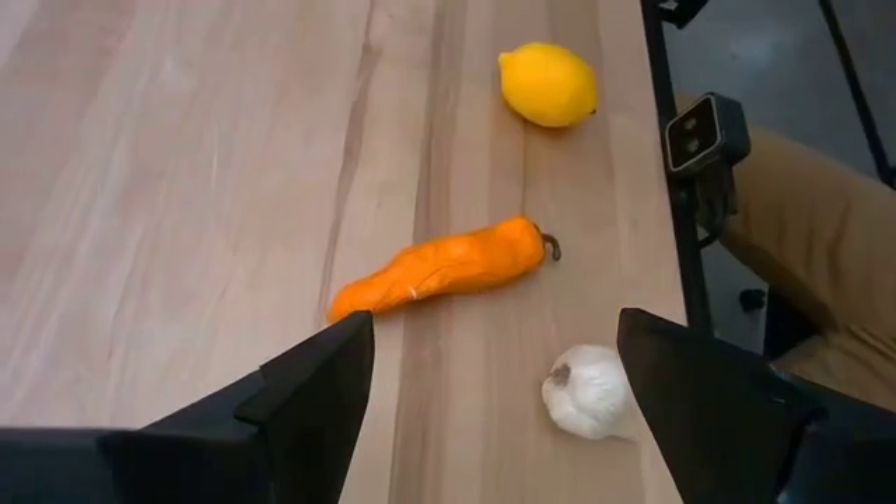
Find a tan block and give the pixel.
I don't see the tan block anywhere in the frame.
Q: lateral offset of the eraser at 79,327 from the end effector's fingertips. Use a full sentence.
There isn't an eraser in this view.
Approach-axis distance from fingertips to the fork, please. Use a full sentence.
There isn't a fork in this view.
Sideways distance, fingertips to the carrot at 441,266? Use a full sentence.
The lateral move that lines the hand up with the carrot at 441,266 is 1.6 cm left.
